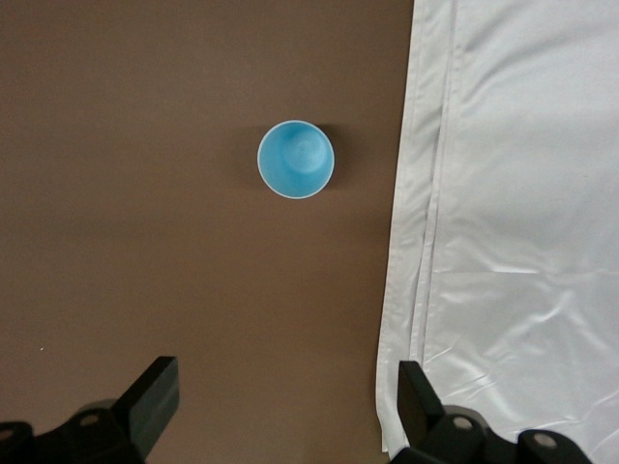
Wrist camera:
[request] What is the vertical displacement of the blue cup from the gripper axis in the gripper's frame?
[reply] According to the wrist camera, the blue cup sits relative to the claw's center line at 138 millimeters up.
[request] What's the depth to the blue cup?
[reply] The blue cup has a depth from the camera of 440 millimeters.
